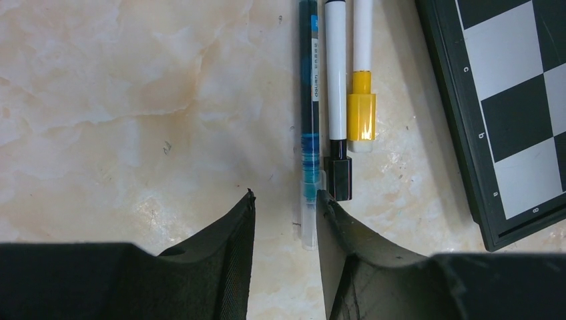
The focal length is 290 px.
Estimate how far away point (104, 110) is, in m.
0.141
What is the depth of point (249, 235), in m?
0.114
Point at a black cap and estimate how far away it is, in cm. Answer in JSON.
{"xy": [336, 163], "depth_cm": 15.2}
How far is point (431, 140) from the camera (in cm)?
16.7
